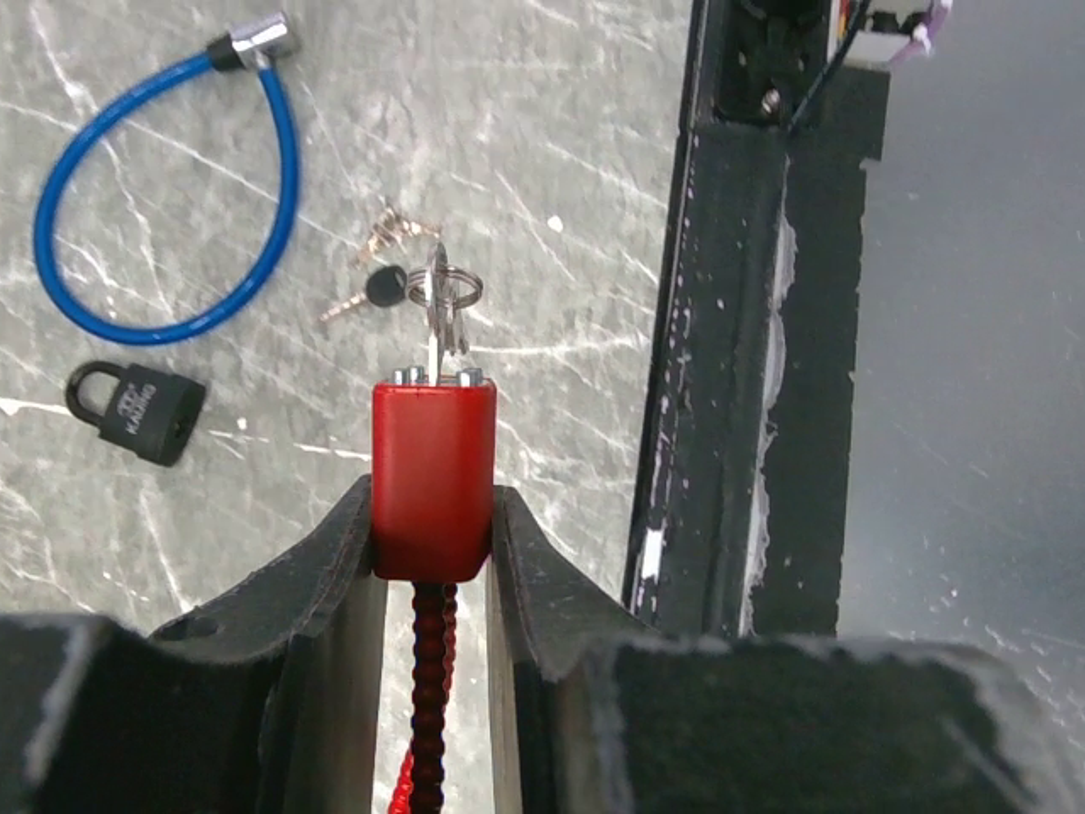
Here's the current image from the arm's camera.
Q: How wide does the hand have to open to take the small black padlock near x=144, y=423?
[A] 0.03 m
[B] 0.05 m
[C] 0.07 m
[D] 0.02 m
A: [B] 0.05 m
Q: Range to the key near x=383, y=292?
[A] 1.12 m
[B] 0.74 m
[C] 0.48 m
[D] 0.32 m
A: [C] 0.48 m
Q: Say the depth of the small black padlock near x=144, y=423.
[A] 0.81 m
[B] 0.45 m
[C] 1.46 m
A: [B] 0.45 m
